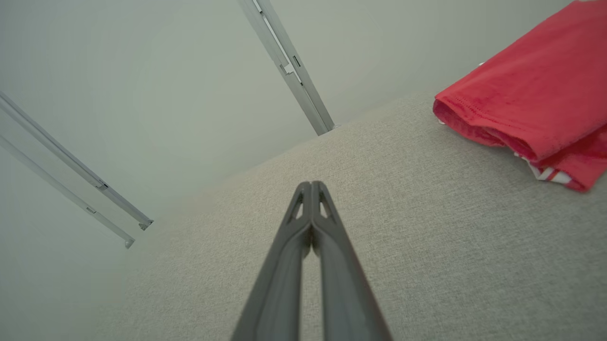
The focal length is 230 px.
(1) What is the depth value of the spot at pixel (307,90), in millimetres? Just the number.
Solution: 762
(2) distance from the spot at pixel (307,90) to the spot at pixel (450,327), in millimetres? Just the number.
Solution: 713
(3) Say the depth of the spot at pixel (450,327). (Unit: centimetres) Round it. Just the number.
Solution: 16
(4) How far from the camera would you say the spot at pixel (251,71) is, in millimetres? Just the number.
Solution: 738
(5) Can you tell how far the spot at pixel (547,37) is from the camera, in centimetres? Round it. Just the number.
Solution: 22
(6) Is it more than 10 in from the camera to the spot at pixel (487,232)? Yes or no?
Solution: no
